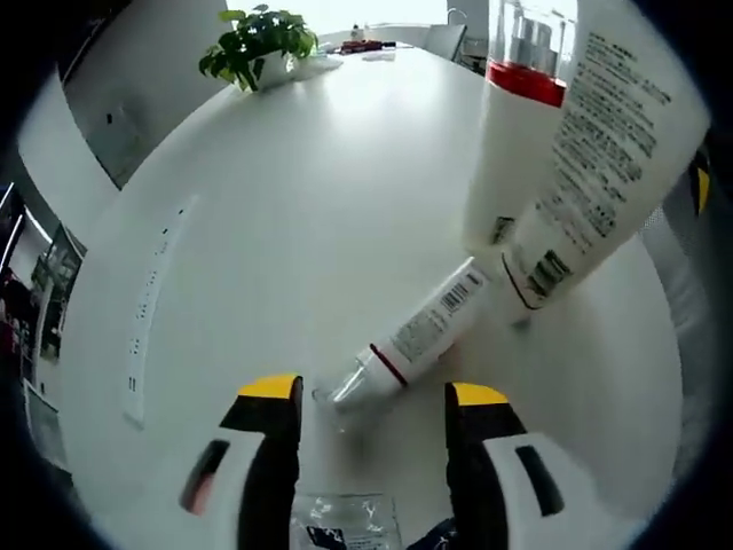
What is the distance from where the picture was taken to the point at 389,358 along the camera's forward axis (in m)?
0.11

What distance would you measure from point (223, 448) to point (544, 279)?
0.467ft

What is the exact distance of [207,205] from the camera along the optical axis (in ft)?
0.79

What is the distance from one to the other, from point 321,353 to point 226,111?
748 mm

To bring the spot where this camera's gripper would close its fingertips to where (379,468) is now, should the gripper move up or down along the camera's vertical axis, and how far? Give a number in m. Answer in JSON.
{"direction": "down", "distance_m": 0.058}

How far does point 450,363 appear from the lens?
0.427 feet

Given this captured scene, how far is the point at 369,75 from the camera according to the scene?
0.46 metres

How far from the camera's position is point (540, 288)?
0.309 feet

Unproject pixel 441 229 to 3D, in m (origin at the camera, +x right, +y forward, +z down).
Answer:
(0.054, 0.178, -0.035)

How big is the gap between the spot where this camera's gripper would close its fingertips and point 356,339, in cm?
2.4

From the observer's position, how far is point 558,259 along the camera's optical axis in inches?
3.03

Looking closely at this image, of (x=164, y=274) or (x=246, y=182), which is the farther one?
(x=246, y=182)

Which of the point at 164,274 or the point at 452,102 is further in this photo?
the point at 452,102

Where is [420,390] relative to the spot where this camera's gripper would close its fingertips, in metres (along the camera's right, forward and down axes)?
(0.031, 0.001, 0.015)

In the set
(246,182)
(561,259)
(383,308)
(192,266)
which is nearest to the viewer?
(561,259)

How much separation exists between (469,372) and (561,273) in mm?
79

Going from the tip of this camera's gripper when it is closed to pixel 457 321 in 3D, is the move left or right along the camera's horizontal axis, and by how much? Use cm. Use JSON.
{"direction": "right", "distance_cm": 4.7}

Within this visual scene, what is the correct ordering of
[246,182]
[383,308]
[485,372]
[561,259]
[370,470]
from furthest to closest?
[246,182]
[383,308]
[485,372]
[370,470]
[561,259]

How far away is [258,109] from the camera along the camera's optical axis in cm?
41.7

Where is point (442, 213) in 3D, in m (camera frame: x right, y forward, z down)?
(0.058, 0.187, -0.050)

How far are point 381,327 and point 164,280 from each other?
0.24 meters

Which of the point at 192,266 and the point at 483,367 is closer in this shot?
the point at 483,367

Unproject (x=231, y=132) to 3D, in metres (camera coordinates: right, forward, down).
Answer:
(-0.281, 0.366, -0.289)

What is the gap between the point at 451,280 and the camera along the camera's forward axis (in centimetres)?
12.8

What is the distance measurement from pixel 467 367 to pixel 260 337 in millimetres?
136

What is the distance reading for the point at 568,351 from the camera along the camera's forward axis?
0.391 ft

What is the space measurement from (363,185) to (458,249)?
0.349ft
